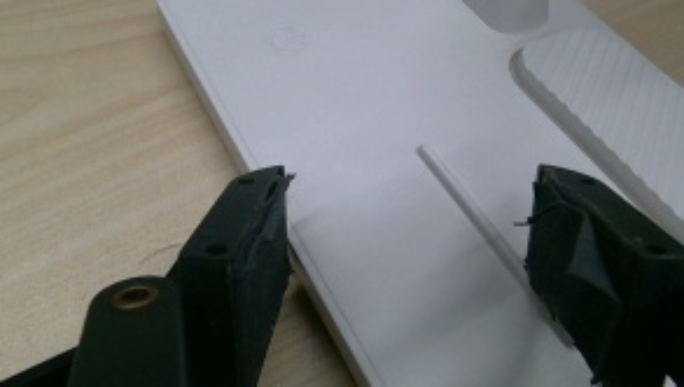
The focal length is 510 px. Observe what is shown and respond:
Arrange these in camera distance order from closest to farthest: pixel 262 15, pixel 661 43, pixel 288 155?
pixel 288 155 → pixel 262 15 → pixel 661 43

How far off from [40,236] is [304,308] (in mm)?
63

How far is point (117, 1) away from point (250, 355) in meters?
0.14

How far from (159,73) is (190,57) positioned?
0.03 meters

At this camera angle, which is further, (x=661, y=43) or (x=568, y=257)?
(x=661, y=43)

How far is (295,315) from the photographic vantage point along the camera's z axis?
0.10m

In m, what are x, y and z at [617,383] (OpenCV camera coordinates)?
(0.039, 0.027, 0.071)

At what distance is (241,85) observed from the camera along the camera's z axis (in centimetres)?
11.7

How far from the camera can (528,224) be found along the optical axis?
0.325 ft

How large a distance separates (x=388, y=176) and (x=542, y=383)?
0.154 feet

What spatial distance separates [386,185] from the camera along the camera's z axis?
101 millimetres

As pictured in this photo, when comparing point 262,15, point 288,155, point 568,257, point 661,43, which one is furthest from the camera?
point 661,43

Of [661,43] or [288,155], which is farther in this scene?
[661,43]

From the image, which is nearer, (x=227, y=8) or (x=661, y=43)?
(x=227, y=8)

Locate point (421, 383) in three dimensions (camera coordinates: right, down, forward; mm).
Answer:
(13, 31, 82)

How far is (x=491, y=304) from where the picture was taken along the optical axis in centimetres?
9.0

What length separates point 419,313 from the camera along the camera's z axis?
8.8 cm

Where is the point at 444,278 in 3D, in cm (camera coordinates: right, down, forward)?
(1.9, 1.5, 9.2)

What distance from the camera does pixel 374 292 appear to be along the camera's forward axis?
0.293 feet

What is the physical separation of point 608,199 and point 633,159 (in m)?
0.04

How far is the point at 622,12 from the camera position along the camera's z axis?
191mm

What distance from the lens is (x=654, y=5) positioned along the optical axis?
196mm
